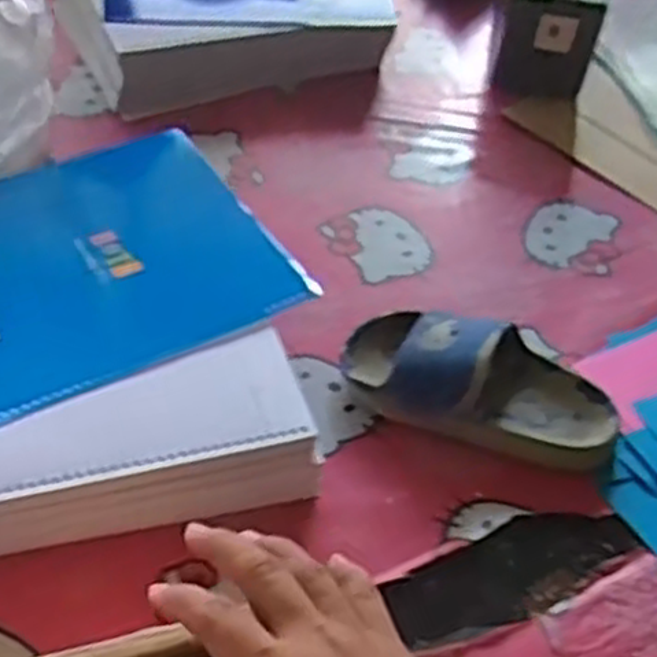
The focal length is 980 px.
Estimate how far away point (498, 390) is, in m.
0.596
